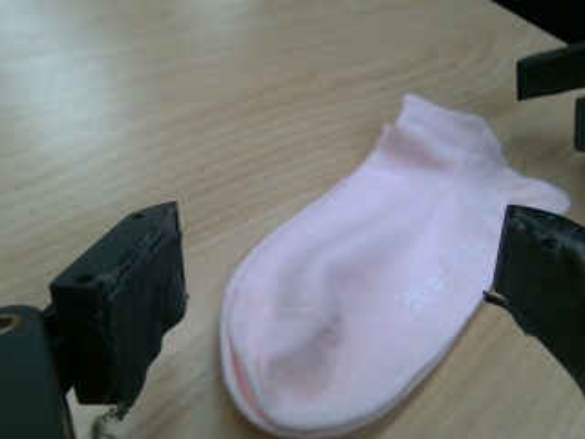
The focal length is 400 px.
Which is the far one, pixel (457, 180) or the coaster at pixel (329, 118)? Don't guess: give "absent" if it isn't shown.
absent

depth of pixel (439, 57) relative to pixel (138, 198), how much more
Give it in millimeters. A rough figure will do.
166 mm.

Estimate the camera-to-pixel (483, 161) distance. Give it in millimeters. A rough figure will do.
209 mm.

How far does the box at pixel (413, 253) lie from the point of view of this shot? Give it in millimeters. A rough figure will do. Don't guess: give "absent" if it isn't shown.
absent

